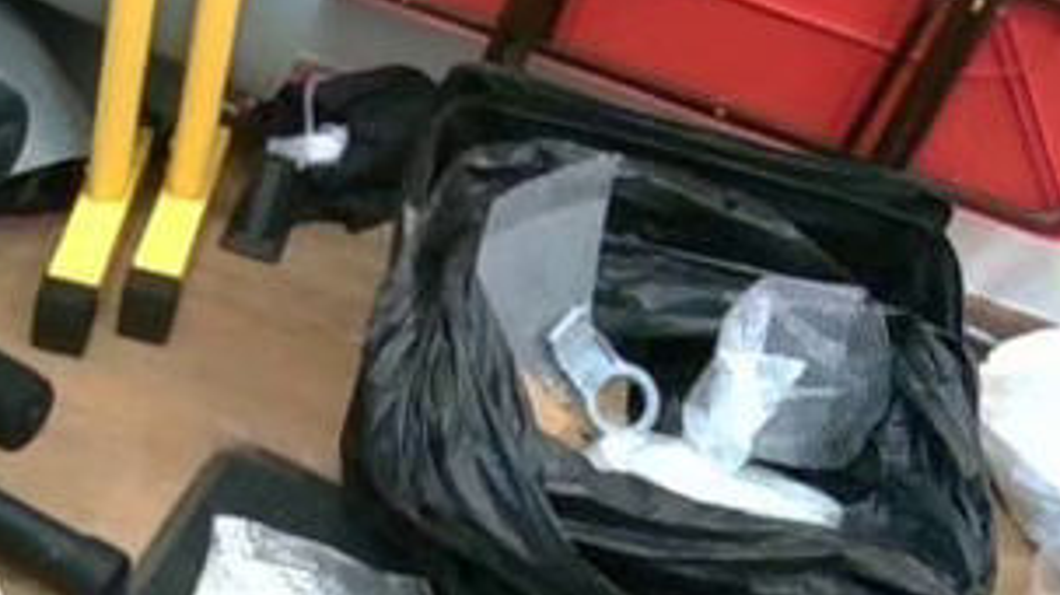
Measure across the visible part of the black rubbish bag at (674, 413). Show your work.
Actual size ≈ 46.8 cm
Opposite edges: (367, 335), (987, 494)
Size in the image = √((987 − 367)² + (494 − 335)²) = 640 px
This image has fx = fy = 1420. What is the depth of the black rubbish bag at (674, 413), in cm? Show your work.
Depth = focal length × actual size ÷ size in the image = 1420 × 46.8 ÷ 640 = 103.8 cm
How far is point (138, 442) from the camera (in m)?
1.17
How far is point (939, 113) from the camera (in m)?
1.32
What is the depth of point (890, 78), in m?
1.34
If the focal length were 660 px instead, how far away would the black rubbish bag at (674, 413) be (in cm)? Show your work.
Depth = focal length × actual size ÷ size in the image = 660 × 46.8 ÷ 640 = 48.3 cm
